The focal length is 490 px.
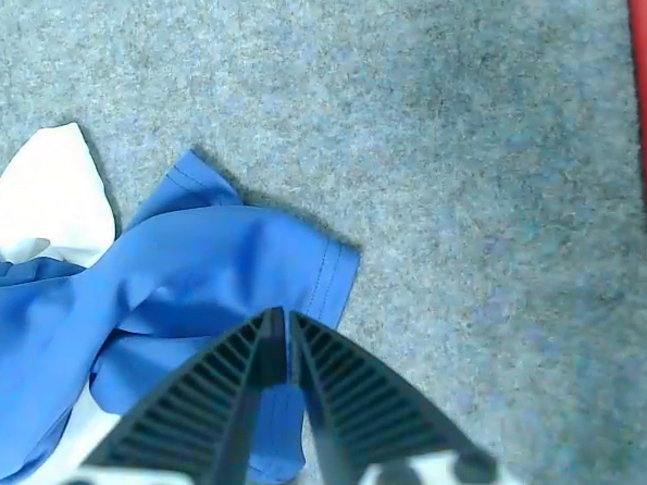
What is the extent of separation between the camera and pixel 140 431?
86 mm

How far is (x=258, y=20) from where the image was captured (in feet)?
0.834

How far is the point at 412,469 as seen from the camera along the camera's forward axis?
7.5cm

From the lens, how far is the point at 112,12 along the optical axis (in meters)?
0.263

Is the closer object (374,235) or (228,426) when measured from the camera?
(228,426)

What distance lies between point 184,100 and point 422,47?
0.127 meters

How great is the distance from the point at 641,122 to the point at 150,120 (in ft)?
0.812

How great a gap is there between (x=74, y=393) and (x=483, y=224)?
0.674 feet

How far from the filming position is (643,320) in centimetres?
24.5

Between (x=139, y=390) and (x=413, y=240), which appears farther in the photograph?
(x=413, y=240)

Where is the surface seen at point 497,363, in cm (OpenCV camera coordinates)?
(8.9, 6.2, 25.5)

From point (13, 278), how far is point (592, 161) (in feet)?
0.945

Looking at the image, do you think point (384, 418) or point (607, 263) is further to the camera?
point (607, 263)

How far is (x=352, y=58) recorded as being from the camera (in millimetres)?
251

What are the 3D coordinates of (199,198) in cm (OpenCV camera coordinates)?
(-6.5, -2.3, 25.5)

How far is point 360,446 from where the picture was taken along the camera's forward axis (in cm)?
8.5

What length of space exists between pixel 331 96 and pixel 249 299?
0.112 metres

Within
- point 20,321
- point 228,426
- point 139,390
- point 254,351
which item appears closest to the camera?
point 228,426

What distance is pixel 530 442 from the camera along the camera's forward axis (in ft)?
0.841

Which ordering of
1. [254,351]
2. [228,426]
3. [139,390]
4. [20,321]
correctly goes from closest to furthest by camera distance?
[228,426]
[254,351]
[139,390]
[20,321]

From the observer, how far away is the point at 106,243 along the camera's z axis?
26.3 cm

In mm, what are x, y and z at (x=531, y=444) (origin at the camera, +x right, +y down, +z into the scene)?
(107, 104, 256)

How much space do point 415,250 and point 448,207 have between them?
2.8cm
